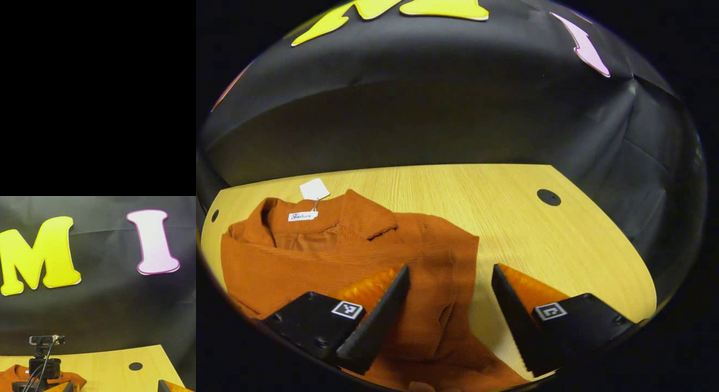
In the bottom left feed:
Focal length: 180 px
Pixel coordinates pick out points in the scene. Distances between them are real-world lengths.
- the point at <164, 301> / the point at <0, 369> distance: 32.4 inches.
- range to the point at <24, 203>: 26.5 inches.
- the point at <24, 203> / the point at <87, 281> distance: 20.6 inches.
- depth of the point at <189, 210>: 25.5 inches.
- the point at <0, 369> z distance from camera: 26.5 inches.
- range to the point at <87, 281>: 27.6 inches.
